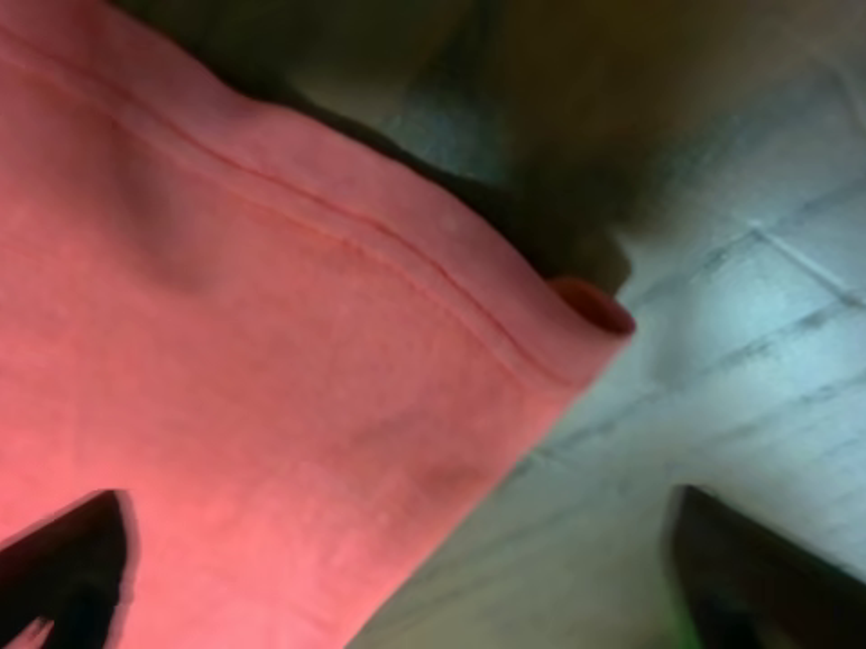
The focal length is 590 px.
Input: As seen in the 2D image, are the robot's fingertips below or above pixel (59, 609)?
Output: The robot's fingertips appear above pixel (59, 609) in the 2D image.
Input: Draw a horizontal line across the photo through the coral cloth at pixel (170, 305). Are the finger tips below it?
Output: Yes.
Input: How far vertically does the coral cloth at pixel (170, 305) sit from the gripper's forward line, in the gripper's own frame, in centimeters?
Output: Jog 2.2 centimetres up.
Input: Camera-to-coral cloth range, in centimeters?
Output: The coral cloth sits about 12.7 centimetres away.
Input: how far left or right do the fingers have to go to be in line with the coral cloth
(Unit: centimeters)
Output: Best guess: 4.9 centimetres to the left.
